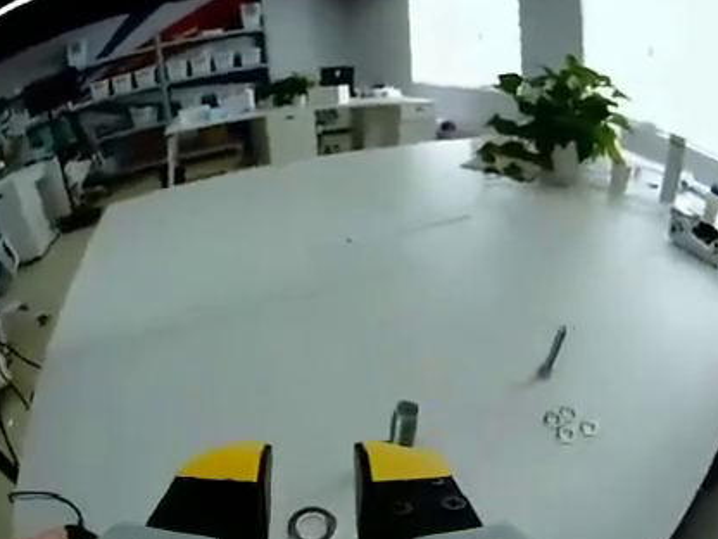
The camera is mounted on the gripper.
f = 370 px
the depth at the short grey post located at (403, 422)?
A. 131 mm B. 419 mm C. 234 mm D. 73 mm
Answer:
C
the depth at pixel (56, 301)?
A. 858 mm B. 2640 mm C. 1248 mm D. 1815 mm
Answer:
D
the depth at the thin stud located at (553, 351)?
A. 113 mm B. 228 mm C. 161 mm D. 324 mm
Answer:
D
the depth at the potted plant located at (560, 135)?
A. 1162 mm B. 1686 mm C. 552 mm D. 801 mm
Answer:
D
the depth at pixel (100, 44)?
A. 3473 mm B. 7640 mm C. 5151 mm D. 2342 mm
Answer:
A
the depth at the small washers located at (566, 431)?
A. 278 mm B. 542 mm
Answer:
A
